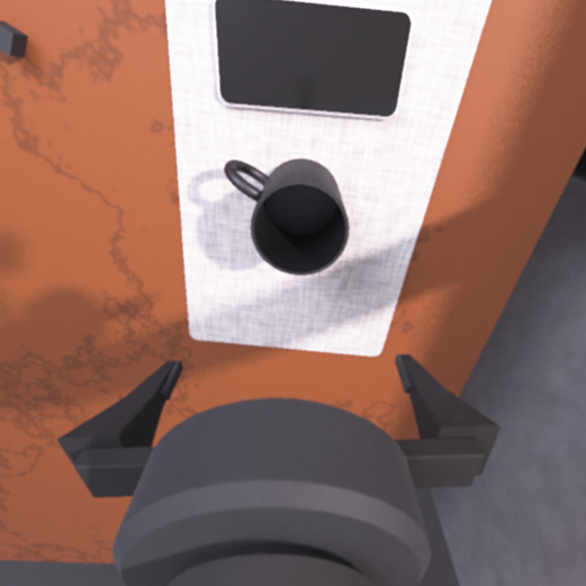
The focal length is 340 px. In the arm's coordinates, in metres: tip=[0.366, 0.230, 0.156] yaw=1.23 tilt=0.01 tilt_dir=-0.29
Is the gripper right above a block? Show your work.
Block: pixel (12, 41)
Where the gripper would land: (300, 191)
Gap right in the image ≈ -0.222 m
Gap up in the image ≈ 0.126 m
Image right, in the arm's axes = (cos(yaw), sin(yaw)) = (cos(1.23), sin(1.23)) = (0.334, 0.942)
Image up, in the arm's axes = (-sin(yaw), cos(yaw)) = (-0.942, 0.334)
Move = gap right × image right + gap up × image up = -0.222 × (0.334, 0.942) + 0.126 × (-0.942, 0.334) = (-0.193, -0.167) m
Goal = tip + move = (0.366, 0.230) + (-0.193, -0.167) = (0.173, 0.063) m
Distance to move = √((-0.193)² + (-0.167)²) = 0.255 m
Lined up (within 0.02 m)? 0.255 ≥ 0.02, so no
